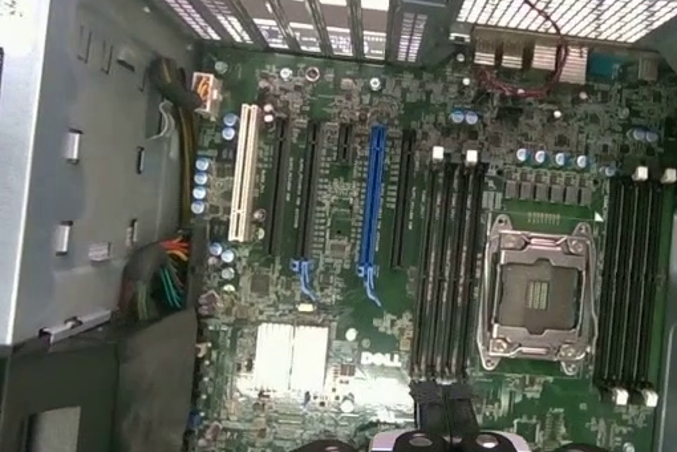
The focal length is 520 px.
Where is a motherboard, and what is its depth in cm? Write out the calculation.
Position in the image: (412, 225)
Edges: (204, 267), (664, 268)
Size in pixels = sqrt((664 - 204)^2 + (268 - 267)^2) = 460 px
Physical size ≈ 30.7 cm
Depth = focal length * physical size / size in pixels = 520 * 30.7 / 460 = 34.7 cm
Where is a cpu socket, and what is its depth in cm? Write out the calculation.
Position in the image: (536, 311)
Edges: (536, 233), (536, 358)
Size in pixels = 358 - 233 = 125 px
Physical size ≈ 8.3 cm
Depth = focal length * physical size / size in pixels = 520 * 8.3 / 125 = 34.5 cm
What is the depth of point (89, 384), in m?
0.209
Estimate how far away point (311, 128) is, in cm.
33.5
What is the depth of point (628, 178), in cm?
35.1
